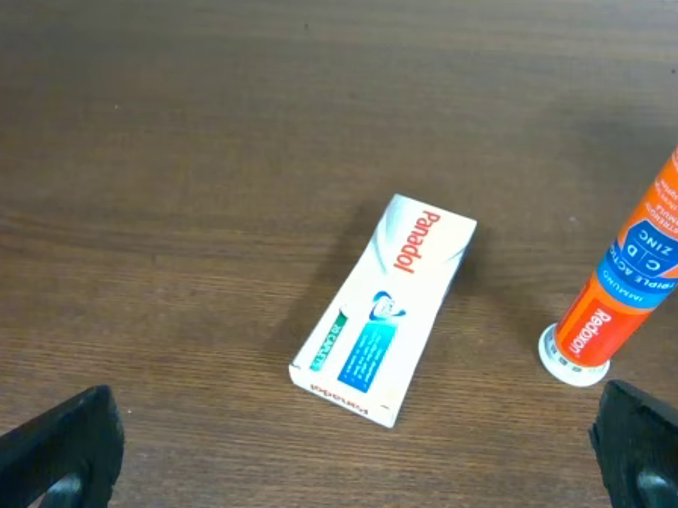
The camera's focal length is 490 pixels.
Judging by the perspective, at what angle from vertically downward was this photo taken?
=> Roughly 39°.
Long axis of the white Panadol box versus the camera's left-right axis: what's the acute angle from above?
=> Roughly 64°.
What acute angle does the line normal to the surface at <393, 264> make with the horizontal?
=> Roughly 90°.
